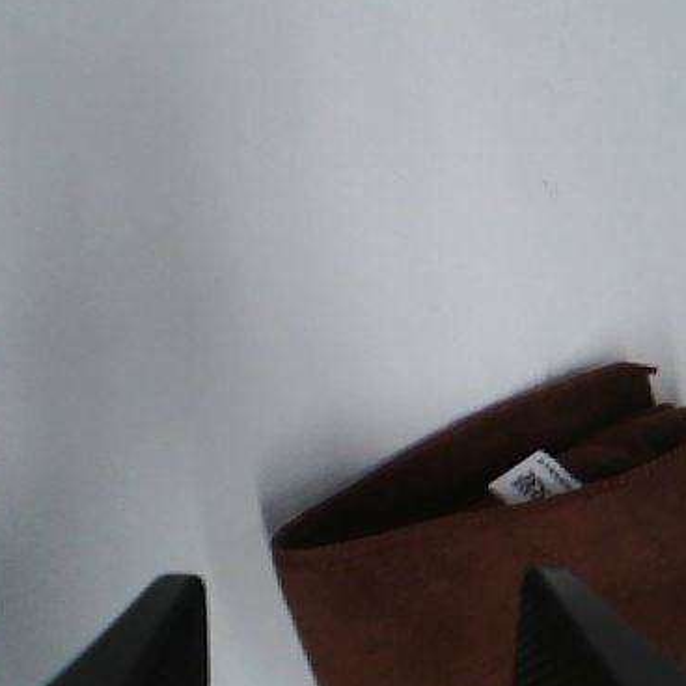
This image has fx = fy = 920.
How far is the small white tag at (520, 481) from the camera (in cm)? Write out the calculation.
Physical size ≈ 2.5 cm
Edge pixels: (491, 490), (564, 468)
Apparent size = √((564 - 491)² + (490 - 468)²) = 76 px
Distance = focal length · physical size / apparent size = 920 · 2.5 / 76 = 30.3 cm
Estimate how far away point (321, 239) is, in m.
0.299
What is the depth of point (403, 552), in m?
0.254
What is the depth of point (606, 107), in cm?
34.3
